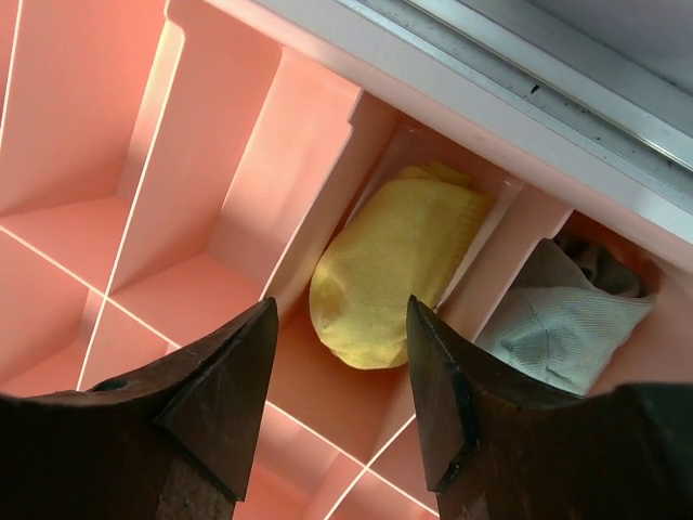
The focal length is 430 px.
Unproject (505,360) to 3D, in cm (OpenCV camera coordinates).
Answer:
(5.0, 3.4, 14.2)

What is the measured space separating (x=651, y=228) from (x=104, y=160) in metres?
0.22

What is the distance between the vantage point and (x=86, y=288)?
0.24 metres

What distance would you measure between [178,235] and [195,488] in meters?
0.13

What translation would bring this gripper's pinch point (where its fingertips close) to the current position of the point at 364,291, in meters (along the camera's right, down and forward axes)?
(0.009, -0.006, 0.007)

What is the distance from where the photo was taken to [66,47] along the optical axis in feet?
0.53

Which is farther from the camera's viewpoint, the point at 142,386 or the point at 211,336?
the point at 211,336

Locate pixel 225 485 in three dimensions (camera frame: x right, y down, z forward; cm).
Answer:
(-2.9, 5.2, 9.6)

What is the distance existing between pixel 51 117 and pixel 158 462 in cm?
16.5

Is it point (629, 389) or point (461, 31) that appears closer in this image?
point (629, 389)

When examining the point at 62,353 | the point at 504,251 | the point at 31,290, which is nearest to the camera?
the point at 504,251

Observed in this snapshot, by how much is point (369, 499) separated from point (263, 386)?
0.15 m

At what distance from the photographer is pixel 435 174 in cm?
15.9

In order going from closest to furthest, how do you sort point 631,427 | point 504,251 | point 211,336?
point 631,427 < point 211,336 < point 504,251

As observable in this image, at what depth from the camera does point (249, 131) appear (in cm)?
19.4

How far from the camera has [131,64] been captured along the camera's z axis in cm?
19.0

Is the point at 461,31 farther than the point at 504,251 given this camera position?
Yes

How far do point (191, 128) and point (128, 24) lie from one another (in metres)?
0.07

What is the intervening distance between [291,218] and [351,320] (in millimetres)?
68

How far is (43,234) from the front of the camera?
174 mm

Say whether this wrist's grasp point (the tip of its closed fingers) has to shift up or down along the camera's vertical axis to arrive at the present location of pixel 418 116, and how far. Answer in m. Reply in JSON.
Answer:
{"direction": "up", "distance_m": 0.052}

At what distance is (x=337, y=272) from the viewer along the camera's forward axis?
160 mm

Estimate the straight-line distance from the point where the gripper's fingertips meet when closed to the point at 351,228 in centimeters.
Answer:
3.5

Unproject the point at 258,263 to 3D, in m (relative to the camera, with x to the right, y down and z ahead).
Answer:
(-0.049, 0.003, 0.215)

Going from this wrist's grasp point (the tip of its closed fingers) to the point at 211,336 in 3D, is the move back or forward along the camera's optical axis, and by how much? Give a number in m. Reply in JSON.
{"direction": "back", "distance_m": 0.041}

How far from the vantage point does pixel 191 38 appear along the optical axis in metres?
0.13

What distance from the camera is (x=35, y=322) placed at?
22.2 cm
